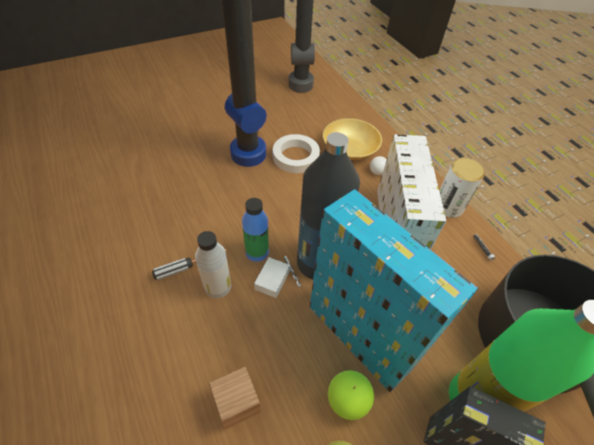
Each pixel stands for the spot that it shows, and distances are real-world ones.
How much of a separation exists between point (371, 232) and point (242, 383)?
29.9 cm

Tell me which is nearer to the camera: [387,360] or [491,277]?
[387,360]

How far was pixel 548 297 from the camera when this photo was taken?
2.479 feet

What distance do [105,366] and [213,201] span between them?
1.260 feet

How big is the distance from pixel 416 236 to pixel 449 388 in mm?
252

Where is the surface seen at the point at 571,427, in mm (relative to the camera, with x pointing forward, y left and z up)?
(621, -427, -320)

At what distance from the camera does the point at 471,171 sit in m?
0.79

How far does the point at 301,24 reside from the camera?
1.01m

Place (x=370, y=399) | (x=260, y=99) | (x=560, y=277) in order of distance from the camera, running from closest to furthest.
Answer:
(x=370, y=399) → (x=560, y=277) → (x=260, y=99)

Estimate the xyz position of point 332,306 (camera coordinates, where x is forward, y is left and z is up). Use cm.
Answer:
(64.7, -5.7, -13.7)

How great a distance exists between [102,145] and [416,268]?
0.84 m

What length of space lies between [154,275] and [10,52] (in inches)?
35.14

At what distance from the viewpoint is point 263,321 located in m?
0.71

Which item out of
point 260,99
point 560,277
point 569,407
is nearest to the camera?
point 569,407

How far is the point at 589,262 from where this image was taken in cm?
189.1

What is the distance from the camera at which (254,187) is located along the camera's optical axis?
91.0cm

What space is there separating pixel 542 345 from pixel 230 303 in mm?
487

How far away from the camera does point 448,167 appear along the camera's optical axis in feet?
7.42

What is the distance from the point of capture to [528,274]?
725 millimetres

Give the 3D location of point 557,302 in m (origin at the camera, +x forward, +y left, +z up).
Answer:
(0.749, -0.490, -0.151)

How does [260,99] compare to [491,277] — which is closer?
[491,277]

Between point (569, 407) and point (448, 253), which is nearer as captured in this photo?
point (569, 407)

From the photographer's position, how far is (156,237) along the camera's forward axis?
812mm
